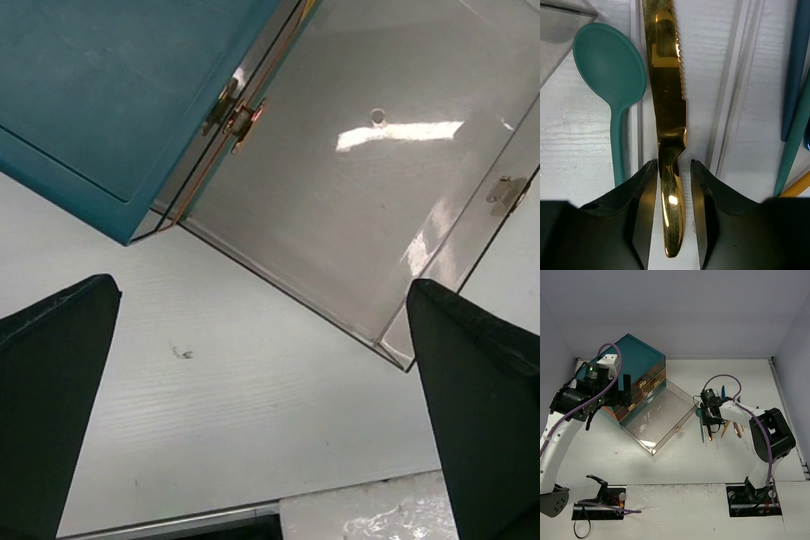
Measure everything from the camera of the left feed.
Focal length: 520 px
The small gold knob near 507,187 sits thirty-two centimetres from the gripper's fingertips.
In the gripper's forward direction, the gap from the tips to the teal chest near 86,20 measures ten centimetres.
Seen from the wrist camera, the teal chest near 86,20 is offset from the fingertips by seven centimetres to the left.
